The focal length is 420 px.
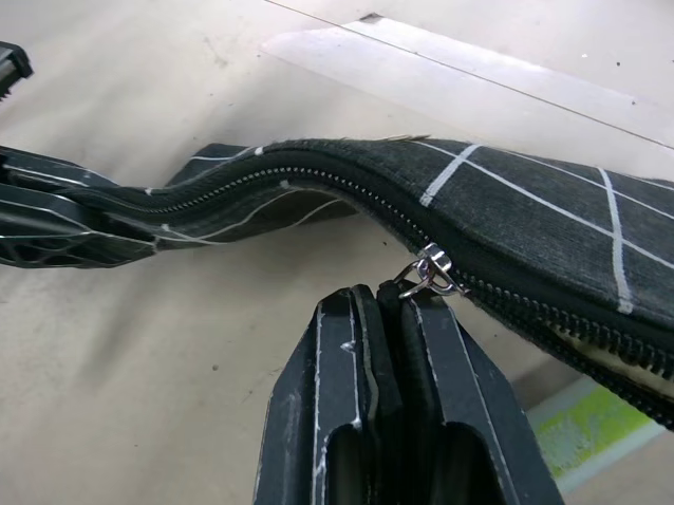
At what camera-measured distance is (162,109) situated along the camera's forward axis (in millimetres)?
230

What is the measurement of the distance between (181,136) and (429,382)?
0.201 meters

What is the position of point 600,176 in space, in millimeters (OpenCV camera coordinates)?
(77, -22, 122)

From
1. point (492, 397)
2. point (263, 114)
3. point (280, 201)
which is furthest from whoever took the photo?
point (263, 114)

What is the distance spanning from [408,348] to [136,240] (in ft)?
0.343

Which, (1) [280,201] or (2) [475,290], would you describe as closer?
(2) [475,290]

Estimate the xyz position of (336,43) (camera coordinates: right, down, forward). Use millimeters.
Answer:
(0, -119, 236)

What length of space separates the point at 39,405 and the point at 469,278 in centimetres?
17.0

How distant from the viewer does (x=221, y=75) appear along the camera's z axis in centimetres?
23.7

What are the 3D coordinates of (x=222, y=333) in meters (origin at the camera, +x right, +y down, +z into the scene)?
(-0.044, 0.031, 0.158)

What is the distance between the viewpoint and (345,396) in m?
0.060

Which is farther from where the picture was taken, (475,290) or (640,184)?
(640,184)

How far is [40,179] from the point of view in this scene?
0.467 feet

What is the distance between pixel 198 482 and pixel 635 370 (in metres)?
0.131

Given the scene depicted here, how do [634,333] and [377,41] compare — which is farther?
[377,41]

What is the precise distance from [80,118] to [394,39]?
18.4cm

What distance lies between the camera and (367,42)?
0.231 m

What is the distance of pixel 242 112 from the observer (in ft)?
0.729

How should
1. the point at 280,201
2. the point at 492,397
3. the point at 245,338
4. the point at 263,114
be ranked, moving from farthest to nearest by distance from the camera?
the point at 263,114
the point at 245,338
the point at 280,201
the point at 492,397

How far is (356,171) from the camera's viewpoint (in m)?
0.086

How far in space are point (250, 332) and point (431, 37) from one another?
18.1cm

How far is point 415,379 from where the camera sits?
6.5cm

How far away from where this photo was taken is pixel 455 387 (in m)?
0.062
